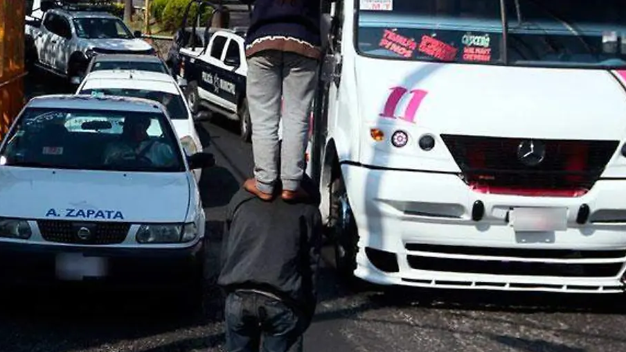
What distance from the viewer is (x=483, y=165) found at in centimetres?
779

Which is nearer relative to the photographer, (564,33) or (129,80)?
(564,33)

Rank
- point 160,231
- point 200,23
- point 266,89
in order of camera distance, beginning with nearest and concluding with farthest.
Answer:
point 266,89
point 160,231
point 200,23

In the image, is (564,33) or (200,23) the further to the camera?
(200,23)

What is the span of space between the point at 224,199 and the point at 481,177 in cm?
572

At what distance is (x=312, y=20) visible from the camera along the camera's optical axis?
5.70m

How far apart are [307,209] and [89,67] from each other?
483 inches

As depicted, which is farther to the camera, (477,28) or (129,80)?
(129,80)

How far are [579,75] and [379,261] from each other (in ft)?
6.65

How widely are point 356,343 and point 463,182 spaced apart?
1.30 m

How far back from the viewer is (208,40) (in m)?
22.1

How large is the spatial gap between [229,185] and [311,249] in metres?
8.94

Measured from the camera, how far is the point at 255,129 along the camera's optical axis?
17.9 ft

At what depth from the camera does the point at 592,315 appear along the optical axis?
839 centimetres

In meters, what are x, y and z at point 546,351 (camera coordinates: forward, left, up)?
(7.42, -1.46, -1.10)

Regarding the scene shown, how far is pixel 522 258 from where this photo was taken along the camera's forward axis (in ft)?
26.0

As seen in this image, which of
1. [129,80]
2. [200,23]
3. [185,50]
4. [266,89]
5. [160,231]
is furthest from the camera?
[200,23]

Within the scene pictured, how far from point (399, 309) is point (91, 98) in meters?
3.37

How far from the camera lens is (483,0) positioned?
341 inches

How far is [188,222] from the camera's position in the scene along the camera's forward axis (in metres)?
7.74

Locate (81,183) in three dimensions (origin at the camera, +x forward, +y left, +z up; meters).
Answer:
(8.06, 1.65, -0.05)

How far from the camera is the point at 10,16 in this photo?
1958cm

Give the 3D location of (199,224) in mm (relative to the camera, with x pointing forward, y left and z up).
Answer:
(7945, 787, -339)
